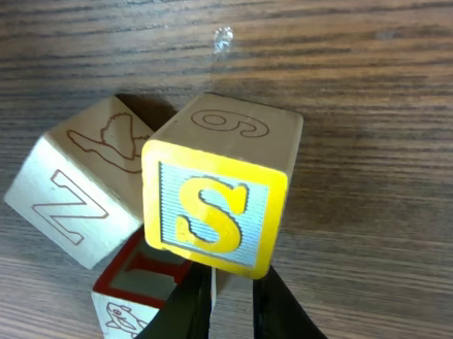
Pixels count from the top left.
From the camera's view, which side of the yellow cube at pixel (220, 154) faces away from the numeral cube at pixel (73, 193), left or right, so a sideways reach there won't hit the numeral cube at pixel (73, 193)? right
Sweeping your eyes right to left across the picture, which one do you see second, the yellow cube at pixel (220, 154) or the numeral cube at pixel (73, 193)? the numeral cube
